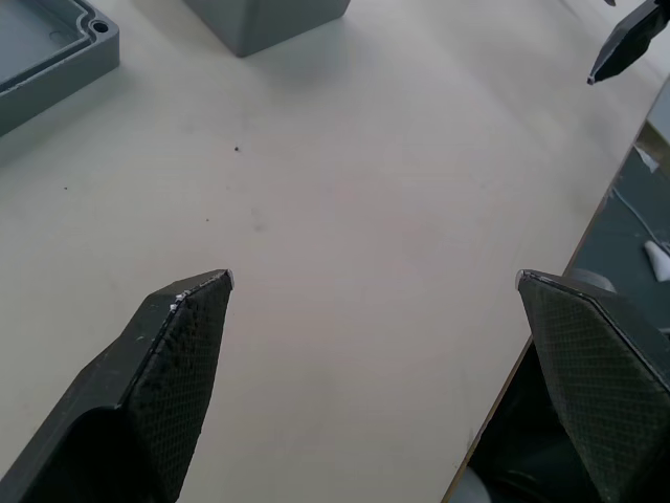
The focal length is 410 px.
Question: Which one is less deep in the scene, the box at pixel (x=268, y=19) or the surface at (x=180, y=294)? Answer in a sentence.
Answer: The surface at (x=180, y=294) is in front.

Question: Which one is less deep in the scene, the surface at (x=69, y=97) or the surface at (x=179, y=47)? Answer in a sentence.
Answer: The surface at (x=69, y=97) is in front.

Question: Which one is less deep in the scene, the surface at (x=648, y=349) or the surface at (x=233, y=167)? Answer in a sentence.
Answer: The surface at (x=648, y=349) is in front.

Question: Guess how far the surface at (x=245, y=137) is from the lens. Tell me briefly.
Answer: Approximately 19.5 centimeters.

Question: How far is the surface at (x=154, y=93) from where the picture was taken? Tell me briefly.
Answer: Roughly 18.5 centimeters from the viewpoint.

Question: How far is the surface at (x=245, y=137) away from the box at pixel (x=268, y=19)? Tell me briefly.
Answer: About 6.8 centimeters, straight-line.

